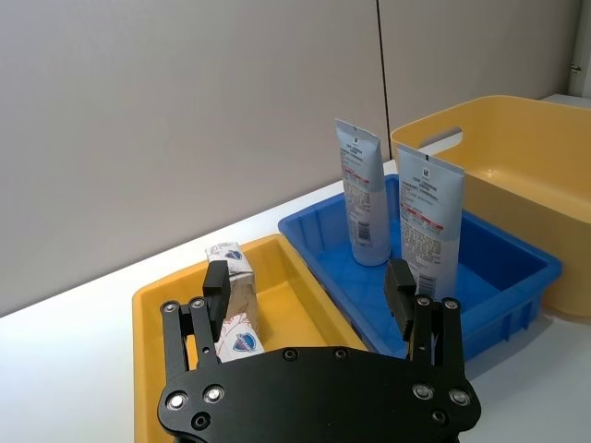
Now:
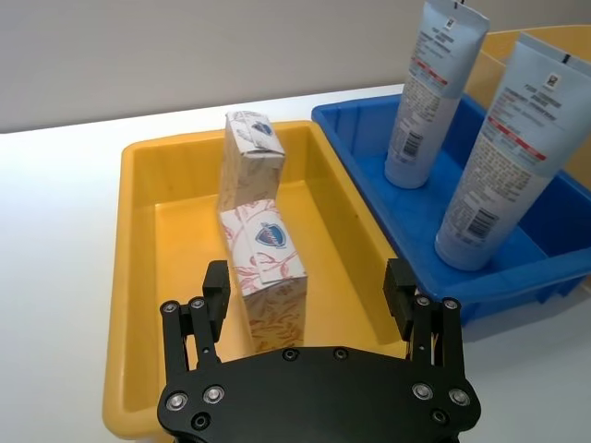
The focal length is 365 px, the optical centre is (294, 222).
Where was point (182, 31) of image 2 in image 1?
[167, 187]
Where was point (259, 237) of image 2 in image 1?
[235, 346]
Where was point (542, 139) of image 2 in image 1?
[436, 214]
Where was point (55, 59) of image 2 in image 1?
[73, 234]
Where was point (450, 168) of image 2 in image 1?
hidden
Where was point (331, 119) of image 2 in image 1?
[296, 226]
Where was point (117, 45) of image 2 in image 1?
[119, 211]
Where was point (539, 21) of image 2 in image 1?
[456, 95]
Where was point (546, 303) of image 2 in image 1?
[510, 339]
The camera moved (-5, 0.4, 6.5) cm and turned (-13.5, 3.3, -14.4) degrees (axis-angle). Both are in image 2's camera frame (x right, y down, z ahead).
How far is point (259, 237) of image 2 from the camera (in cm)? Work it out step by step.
In image 1: (235, 346)
Lens distortion: small
Without the rotation = (235, 346) rotated by (13.5, -3.3, 14.4) degrees = (199, 237)
Parallax in x = 199 - 259 = -60 px
Pixels from centre = 199 - 294 = -95 px
Depth = (focal length · move right - pixels from centre · move ahead) / parallax = (365 · (-5) - (-95) · 6.5) / (-60) = (-1825 - (-617.5)) / (-60) = -1207.5 / (-60) = 20.1 cm
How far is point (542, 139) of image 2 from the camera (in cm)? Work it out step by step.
In image 1: (436, 214)
Lens distortion: small
Without the rotation = (436, 214) rotated by (13.5, -3.3, 14.4) degrees = (424, 162)
Parallax in x = 424 - 542 = -118 px
Pixels from centre = 424 - 294 = 130 px
Depth = (focal length · move right - pixels from centre · move ahead) / parallax = (365 · (-5) - 130 · 6.5) / (-118) = (-1825 - 845) / (-118) = -2670 / (-118) = 22.6 cm
